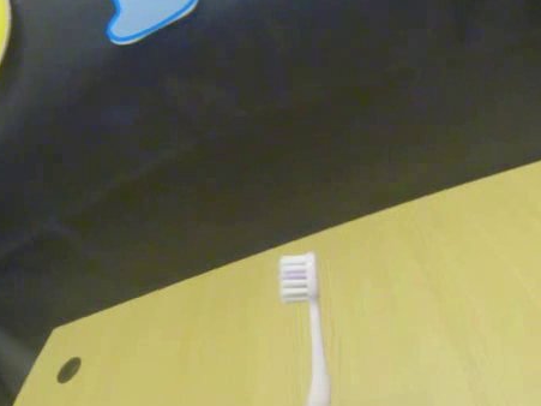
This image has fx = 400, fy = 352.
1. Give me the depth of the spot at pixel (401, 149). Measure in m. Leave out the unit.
0.449
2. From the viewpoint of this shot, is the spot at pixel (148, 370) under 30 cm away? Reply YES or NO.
NO.
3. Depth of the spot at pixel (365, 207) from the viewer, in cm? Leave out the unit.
48.6
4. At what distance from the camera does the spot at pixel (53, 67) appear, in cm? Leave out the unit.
38.2
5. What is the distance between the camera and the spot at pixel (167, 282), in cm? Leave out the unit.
54.2
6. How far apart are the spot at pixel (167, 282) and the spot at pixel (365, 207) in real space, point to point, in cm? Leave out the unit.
29.6
